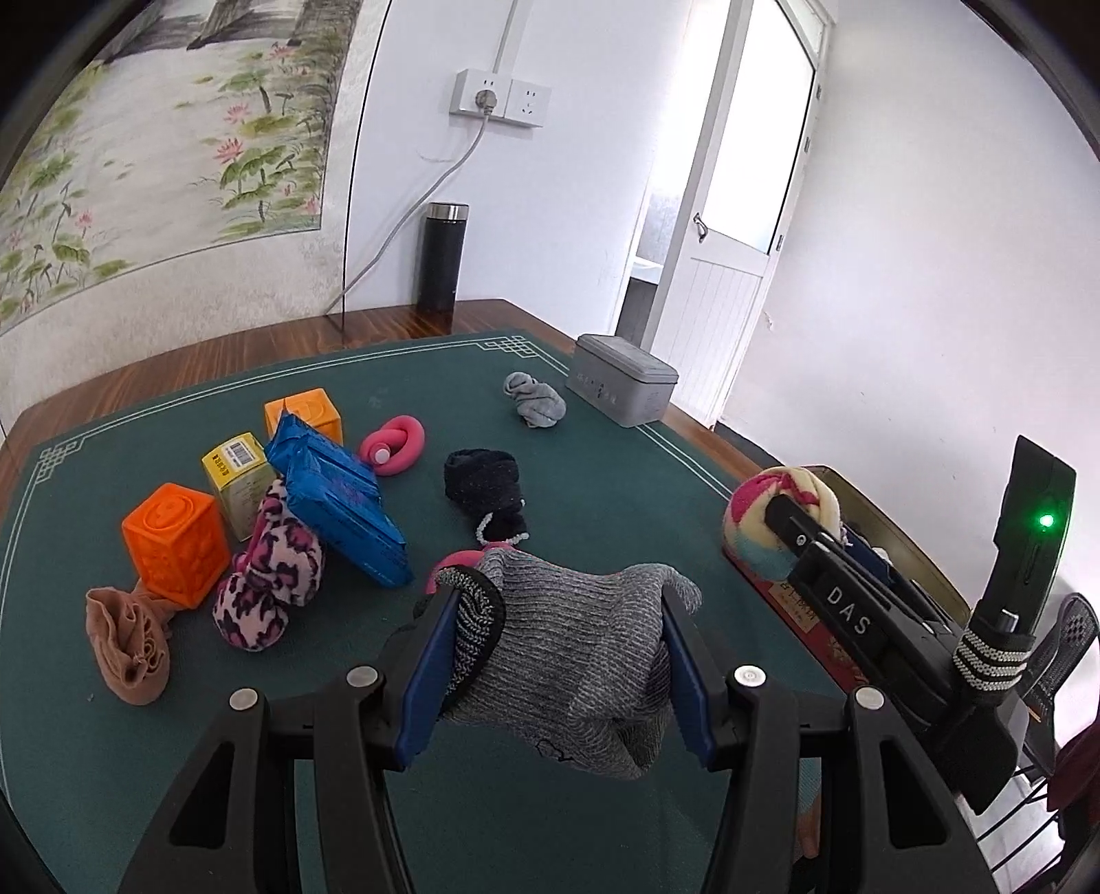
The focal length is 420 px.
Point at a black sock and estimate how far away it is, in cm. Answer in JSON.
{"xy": [485, 485], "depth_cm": 28.6}
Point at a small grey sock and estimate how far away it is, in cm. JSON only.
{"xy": [537, 399], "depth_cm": 40.7}
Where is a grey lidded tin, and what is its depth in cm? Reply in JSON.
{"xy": [623, 386], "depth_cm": 44.4}
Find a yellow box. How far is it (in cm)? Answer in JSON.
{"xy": [238, 475], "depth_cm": 21.4}
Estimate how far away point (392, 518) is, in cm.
28.9
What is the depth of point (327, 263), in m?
0.534
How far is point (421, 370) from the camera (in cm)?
47.6
